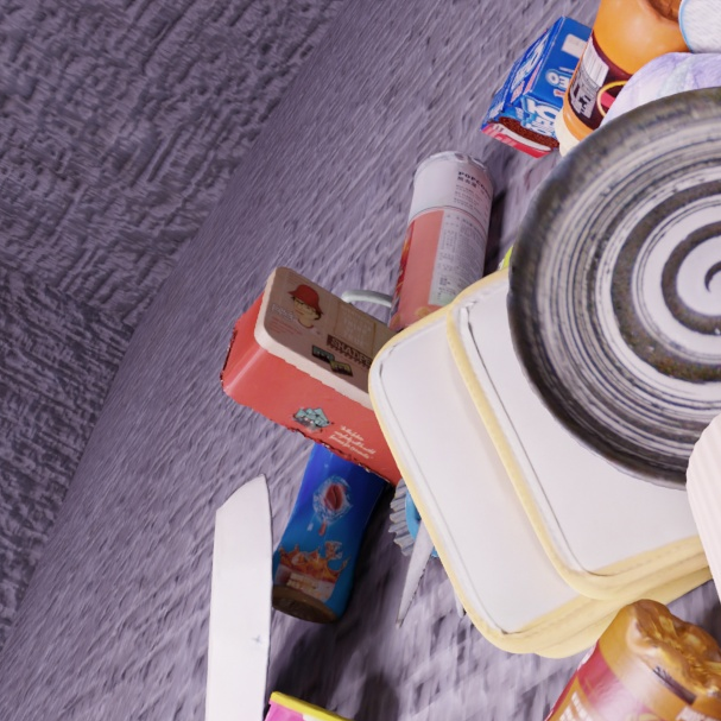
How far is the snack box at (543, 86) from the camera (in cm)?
79.2
